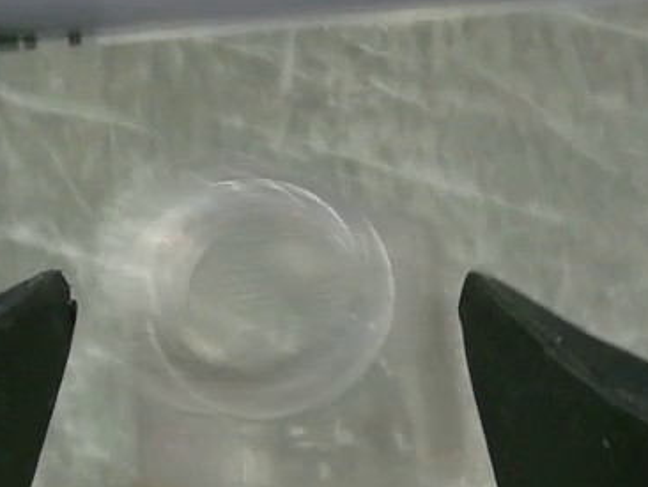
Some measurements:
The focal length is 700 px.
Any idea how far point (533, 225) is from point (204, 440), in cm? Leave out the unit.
18.7

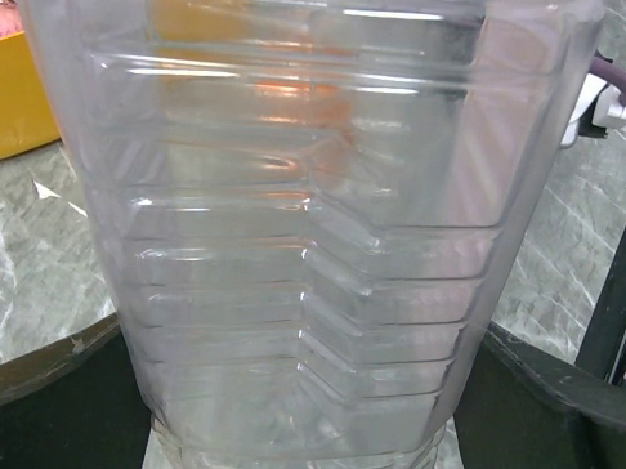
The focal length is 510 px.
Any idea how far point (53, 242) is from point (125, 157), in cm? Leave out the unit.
35.5

